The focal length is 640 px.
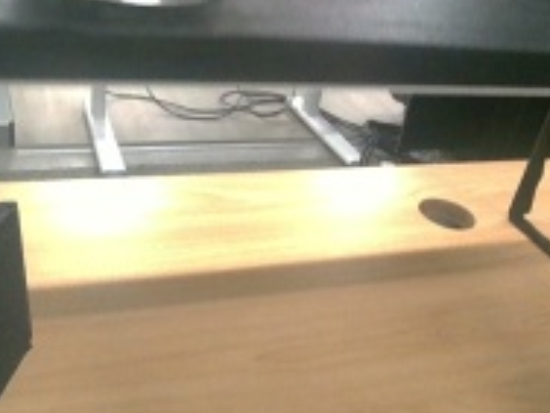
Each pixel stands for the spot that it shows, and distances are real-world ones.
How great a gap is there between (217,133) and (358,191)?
4.843 ft

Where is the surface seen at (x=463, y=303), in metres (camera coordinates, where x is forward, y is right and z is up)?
(0.409, 0.119, -0.061)

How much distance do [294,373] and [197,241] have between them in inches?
4.98

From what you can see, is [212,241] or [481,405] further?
[212,241]

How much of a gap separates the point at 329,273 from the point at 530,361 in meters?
0.128

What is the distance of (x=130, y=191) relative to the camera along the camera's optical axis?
464 millimetres

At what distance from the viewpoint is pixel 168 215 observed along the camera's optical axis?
44.6 centimetres

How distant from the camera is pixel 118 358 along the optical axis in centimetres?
32.0

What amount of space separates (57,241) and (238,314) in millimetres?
128

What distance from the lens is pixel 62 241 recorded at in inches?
15.71

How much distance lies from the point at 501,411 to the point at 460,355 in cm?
4.0

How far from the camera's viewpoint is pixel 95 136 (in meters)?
1.774

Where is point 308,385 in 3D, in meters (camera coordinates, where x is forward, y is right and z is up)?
(0.325, 0.017, -0.090)

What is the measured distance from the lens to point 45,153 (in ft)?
5.506

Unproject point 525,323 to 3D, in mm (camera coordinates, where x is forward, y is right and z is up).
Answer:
(401, 154, -72)

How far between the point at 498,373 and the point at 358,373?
81 millimetres

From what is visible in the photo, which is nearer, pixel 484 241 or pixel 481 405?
pixel 481 405

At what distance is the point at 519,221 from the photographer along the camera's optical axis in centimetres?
50.5

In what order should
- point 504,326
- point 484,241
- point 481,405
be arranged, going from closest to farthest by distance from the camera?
1. point 481,405
2. point 504,326
3. point 484,241

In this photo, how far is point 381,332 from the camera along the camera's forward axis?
1.219ft

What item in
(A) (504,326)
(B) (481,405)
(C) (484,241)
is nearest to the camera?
(B) (481,405)

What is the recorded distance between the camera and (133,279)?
37.8 cm
